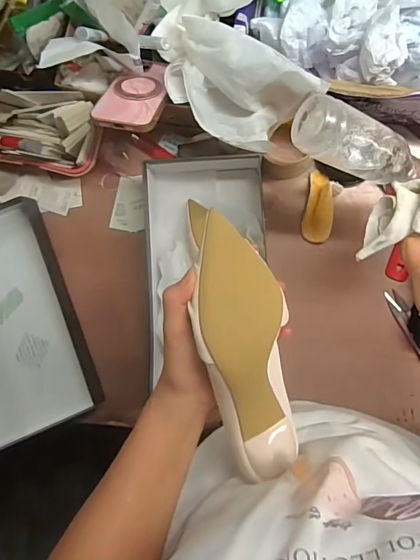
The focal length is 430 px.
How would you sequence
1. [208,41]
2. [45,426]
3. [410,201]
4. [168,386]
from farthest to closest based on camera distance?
[45,426] → [208,41] → [410,201] → [168,386]

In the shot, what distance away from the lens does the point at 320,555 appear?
273 mm

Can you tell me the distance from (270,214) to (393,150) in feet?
0.823

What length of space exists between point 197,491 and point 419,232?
0.326 metres

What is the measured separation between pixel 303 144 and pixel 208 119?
0.162 metres

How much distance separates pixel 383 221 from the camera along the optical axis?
444mm

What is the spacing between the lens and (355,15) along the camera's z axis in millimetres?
479

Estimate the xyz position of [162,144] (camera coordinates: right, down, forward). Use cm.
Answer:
(-6.9, -20.5, 63.4)

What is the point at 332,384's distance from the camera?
0.646 m

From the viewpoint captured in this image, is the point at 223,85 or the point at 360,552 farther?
the point at 223,85

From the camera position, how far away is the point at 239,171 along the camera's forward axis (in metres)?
0.614

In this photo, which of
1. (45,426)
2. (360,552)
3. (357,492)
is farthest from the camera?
(45,426)

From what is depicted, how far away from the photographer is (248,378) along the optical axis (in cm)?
36.3

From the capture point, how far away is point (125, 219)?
64.8 centimetres

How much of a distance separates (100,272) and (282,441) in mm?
369

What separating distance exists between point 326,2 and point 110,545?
1.948 feet

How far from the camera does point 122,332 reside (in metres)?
0.656

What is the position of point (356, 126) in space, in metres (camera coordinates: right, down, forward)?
(0.148, -0.155, 0.401)

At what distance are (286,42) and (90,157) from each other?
0.302 metres

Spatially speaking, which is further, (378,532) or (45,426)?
(45,426)

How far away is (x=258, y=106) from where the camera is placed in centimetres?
51.4

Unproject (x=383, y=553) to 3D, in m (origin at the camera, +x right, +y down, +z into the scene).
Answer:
(0.098, 0.146, 0.263)

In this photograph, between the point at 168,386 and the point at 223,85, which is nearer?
the point at 168,386
